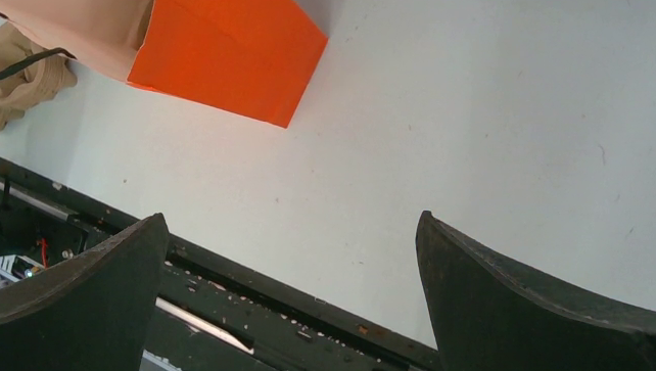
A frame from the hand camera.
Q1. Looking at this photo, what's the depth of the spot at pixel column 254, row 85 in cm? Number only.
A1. 39.5

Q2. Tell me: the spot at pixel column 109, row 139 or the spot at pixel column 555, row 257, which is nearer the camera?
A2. spot at pixel column 555, row 257

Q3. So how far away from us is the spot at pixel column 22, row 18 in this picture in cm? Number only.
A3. 28.6

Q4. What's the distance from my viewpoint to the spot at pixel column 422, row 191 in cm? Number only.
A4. 46.9

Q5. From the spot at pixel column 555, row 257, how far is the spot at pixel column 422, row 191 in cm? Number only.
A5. 13.7

